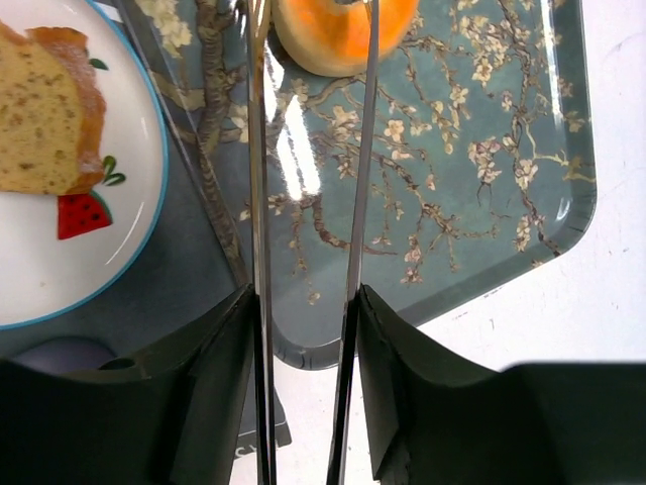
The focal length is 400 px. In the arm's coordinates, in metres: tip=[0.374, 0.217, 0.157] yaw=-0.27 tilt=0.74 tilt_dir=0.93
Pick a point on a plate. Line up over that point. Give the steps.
Plate: pixel (50, 275)
Spot straight below the gripper: (253, 234)
Gap right in the picture ≈ -0.123 m
Gap up in the picture ≈ -0.020 m
Picture right, in the arm's axes = (cos(yaw), sin(yaw)) = (cos(-0.27), sin(-0.27)) = (0.964, -0.267)
Picture up, in the arm's axes = (-sin(yaw), cos(yaw)) = (0.267, 0.964)
Move = gap right × picture right + gap up × picture up = -0.123 × (0.964, -0.267) + (-0.020) × (0.267, 0.964) = (-0.124, 0.014) m
New position = tip + move = (0.374, 0.217) + (-0.124, 0.014) = (0.250, 0.231) m
Length of the move = √((-0.124)² + 0.014²) = 0.125 m
Lined up already (within 0.02 m)? 0.125 ≥ 0.02, so no
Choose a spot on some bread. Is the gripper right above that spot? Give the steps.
Bread: pixel (52, 105)
Spot straight below the gripper: (253, 234)
Gap right in the picture ≈ -0.104 m
Gap up in the picture ≈ 0.076 m
Picture right, in the arm's axes = (cos(yaw), sin(yaw)) = (cos(-0.27), sin(-0.27)) = (0.964, -0.267)
Picture up, in the arm's axes = (-sin(yaw), cos(yaw)) = (0.267, 0.964)
Move = gap right × picture right + gap up × picture up = -0.104 × (0.964, -0.267) + 0.076 × (0.267, 0.964) = (-0.080, 0.101) m
New position = tip + move = (0.374, 0.217) + (-0.080, 0.101) = (0.294, 0.318) m
Length of the move = √((-0.080)² + 0.101²) = 0.129 m
Lined up (within 0.02 m)? 0.129 ≥ 0.02, so no
